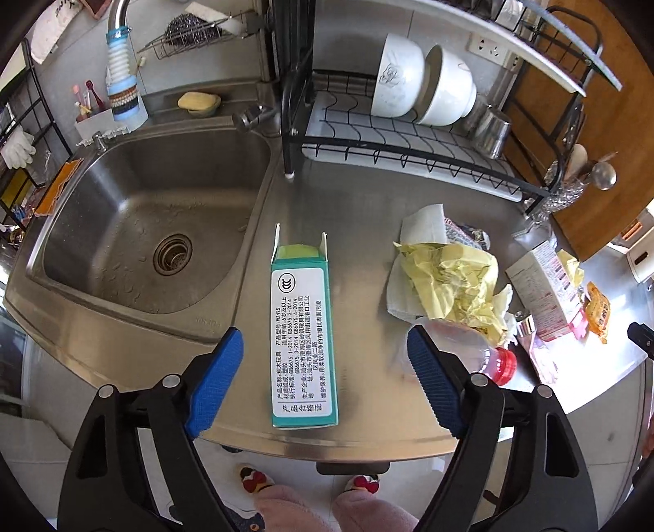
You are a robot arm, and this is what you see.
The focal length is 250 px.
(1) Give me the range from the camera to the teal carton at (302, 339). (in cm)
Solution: 15.7 cm.
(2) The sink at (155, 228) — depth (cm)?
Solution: 55.1 cm.
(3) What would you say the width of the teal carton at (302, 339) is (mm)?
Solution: 41 mm.
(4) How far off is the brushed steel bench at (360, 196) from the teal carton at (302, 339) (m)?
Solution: 0.226 m.
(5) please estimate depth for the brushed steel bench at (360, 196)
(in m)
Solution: 0.325 m.
